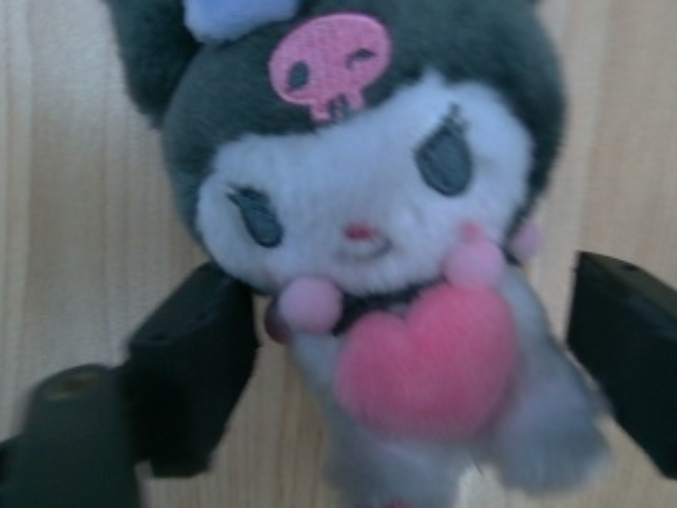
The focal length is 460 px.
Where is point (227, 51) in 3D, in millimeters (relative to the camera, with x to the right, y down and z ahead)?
(-17, -30, 70)

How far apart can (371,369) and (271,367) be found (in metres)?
0.060

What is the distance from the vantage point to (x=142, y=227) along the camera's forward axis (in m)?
0.120

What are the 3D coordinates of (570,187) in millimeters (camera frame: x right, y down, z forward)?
(60, -17, 114)

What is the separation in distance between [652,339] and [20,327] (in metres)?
0.143

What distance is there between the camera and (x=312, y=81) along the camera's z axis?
0.067 metres

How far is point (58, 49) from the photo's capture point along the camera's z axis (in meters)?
0.115

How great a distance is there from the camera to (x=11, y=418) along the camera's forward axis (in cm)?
12.8

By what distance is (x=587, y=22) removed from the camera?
0.355 ft

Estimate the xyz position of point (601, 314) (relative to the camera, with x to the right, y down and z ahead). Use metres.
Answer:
(0.048, 0.011, 0.080)

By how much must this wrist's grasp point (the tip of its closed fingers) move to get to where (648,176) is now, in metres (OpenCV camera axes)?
(0.063, -0.026, 0.002)

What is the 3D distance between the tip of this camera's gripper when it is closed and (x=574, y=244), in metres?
0.046

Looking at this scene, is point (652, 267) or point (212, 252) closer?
point (212, 252)

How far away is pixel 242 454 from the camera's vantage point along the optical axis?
12.7 centimetres

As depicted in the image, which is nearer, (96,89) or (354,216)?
(354,216)

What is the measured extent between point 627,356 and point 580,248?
0.049 m

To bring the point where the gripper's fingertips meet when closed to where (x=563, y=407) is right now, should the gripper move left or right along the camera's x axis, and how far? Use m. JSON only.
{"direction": "right", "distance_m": 0.019}

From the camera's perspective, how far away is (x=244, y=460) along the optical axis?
5.02 inches

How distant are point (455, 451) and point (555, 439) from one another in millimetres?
16

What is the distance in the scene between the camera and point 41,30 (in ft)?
0.376

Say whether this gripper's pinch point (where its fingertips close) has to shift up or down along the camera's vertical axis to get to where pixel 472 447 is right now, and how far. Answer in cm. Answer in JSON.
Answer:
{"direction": "down", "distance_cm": 2.4}

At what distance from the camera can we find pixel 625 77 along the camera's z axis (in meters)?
0.110

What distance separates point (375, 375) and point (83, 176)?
0.305 feet

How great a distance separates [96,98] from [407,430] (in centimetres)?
10.6
